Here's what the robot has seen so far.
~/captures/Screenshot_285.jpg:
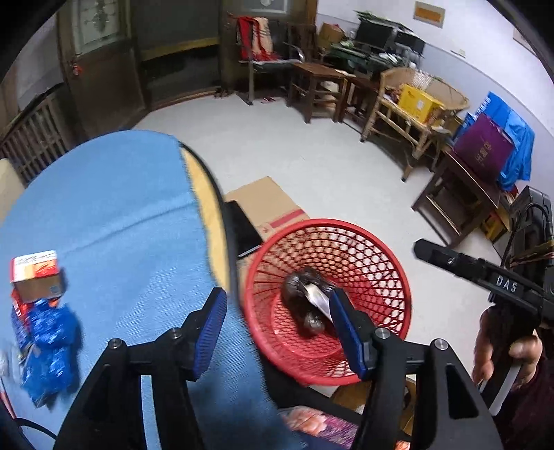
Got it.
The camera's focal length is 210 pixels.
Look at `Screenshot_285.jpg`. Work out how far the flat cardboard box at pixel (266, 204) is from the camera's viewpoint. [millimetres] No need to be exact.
517
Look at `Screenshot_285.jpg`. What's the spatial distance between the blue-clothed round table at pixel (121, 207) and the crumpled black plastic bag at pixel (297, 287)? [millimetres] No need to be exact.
306
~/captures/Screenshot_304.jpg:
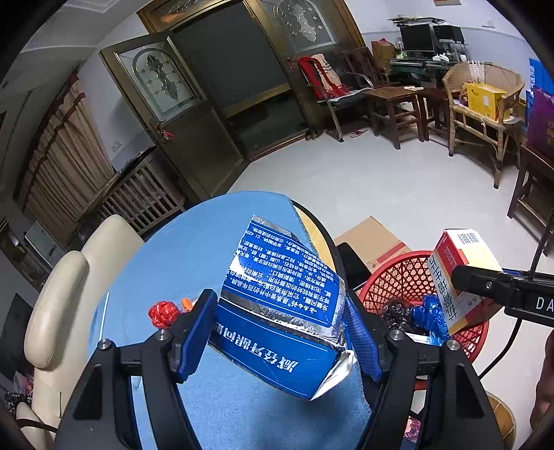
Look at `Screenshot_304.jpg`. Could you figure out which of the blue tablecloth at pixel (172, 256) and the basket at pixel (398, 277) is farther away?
blue tablecloth
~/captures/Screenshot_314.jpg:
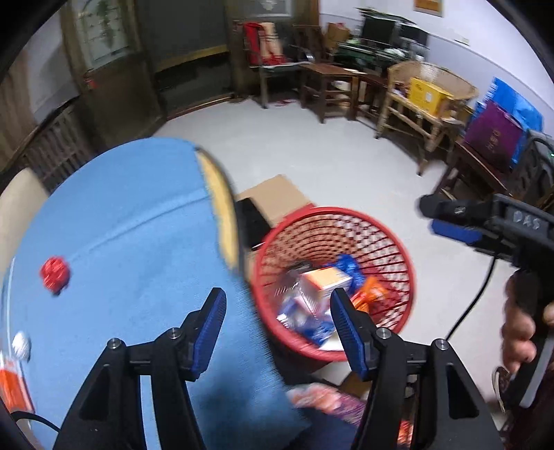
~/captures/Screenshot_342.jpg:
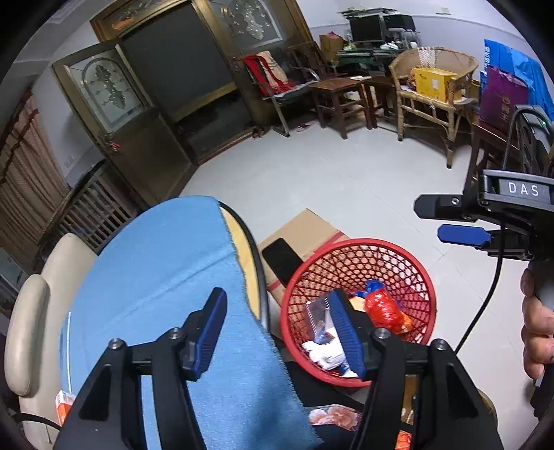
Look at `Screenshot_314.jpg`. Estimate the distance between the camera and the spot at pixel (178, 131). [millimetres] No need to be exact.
1832
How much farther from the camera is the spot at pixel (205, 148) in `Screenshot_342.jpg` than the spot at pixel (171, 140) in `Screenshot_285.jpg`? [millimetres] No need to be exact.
2260
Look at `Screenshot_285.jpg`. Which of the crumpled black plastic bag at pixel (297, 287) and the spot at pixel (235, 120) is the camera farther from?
spot at pixel (235, 120)
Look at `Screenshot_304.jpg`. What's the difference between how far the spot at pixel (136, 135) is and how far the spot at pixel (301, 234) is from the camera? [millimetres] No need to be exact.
1664
